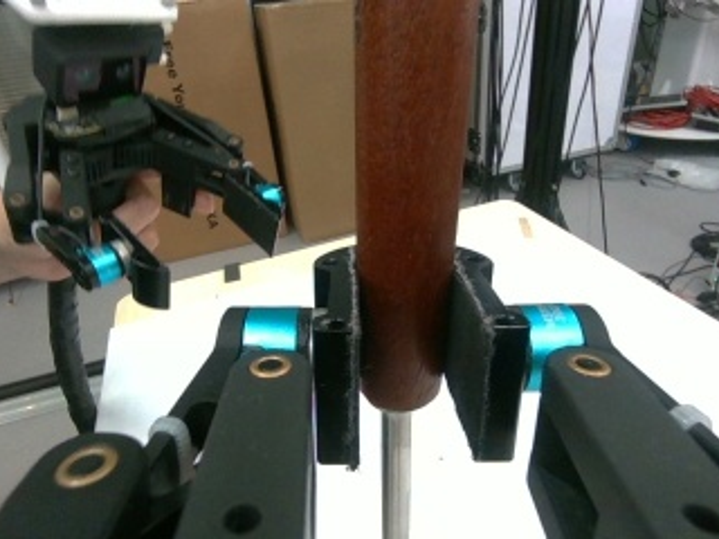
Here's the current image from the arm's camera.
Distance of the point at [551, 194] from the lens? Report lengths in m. 1.486 m
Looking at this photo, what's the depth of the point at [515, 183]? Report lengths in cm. 222.0 cm
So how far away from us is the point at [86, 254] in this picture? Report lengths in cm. 19.5 cm
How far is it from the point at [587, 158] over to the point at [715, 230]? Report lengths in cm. 77.6 cm
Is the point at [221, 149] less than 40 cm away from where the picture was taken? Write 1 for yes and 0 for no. 1
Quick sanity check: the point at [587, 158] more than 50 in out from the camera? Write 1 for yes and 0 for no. 1
